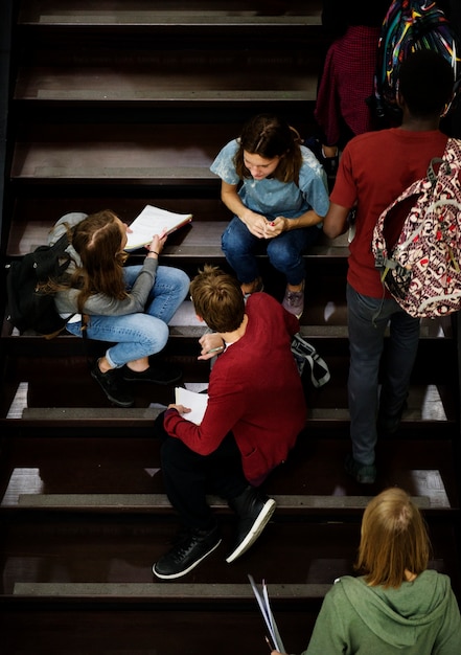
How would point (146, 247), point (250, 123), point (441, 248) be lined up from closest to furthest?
1. point (441, 248)
2. point (250, 123)
3. point (146, 247)

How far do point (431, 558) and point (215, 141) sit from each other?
7.29 feet

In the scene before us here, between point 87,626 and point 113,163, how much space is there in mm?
2147

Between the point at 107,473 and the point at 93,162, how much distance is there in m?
1.50

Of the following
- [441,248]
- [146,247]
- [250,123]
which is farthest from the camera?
[146,247]

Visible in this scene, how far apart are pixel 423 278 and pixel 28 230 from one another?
283cm

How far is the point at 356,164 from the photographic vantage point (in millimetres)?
4656

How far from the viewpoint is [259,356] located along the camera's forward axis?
5297 mm

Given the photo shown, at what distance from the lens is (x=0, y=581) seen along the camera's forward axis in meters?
6.34

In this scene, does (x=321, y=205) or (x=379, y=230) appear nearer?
(x=379, y=230)

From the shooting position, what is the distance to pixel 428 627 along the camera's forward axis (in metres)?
4.17

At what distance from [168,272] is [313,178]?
2.84 ft

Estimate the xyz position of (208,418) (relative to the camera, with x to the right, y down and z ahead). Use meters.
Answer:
(-0.08, 0.32, 5.40)

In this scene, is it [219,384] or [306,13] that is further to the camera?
[306,13]

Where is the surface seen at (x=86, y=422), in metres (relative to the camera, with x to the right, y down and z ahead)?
(-0.62, 0.41, 6.60)

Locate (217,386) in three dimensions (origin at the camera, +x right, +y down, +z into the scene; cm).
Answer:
(-4, 20, 526)

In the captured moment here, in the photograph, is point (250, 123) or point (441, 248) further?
point (250, 123)

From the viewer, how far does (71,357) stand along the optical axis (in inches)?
275

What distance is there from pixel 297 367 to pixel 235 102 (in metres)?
1.49

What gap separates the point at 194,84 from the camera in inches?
288

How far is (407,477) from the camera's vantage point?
656 centimetres

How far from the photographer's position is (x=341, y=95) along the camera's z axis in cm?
616

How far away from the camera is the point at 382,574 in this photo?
409 centimetres
